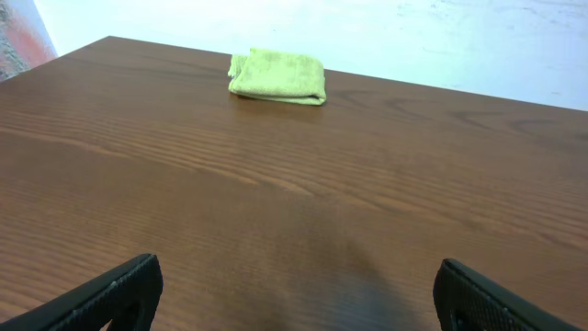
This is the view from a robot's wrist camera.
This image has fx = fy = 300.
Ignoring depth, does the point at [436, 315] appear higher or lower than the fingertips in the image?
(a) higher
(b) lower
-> (b)
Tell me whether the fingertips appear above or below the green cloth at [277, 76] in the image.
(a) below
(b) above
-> (a)
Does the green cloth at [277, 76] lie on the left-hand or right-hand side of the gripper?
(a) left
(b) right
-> (a)
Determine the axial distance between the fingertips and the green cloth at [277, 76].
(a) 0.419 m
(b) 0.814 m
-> (a)
